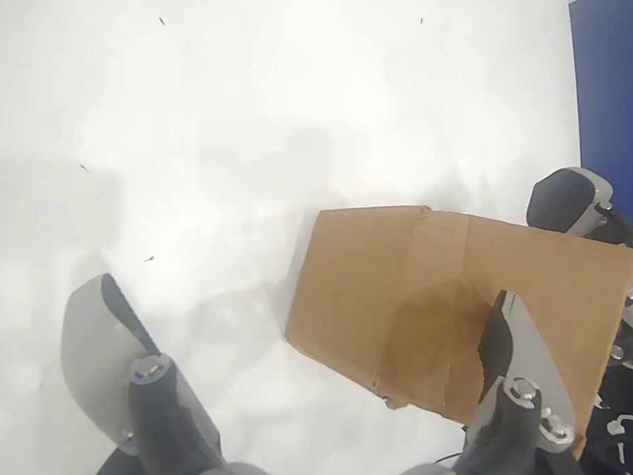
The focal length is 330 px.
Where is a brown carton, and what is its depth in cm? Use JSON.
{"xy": [392, 274], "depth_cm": 15.1}
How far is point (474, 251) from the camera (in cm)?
13.2
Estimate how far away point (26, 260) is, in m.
0.133
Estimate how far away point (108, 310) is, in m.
0.083
